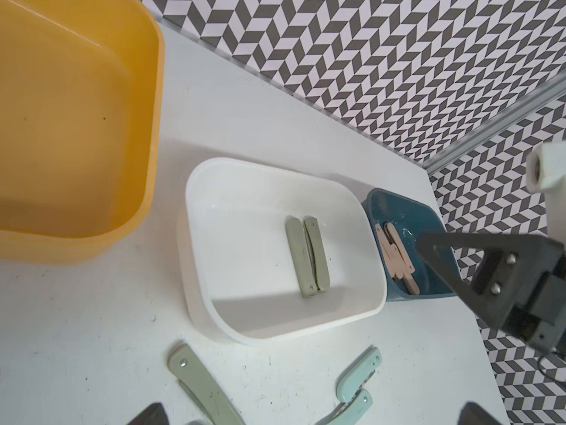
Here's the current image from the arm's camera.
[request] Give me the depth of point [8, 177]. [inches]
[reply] Looks like 9.4 inches.
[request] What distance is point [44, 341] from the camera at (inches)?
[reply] Roughly 8.2 inches.
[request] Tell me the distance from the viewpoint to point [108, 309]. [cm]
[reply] The depth is 23.9 centimeters.
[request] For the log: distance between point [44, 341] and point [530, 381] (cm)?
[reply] I'd say 87.6 centimeters.
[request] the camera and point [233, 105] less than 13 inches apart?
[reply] Nope
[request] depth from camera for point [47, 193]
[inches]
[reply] It's roughly 9.8 inches from the lens.
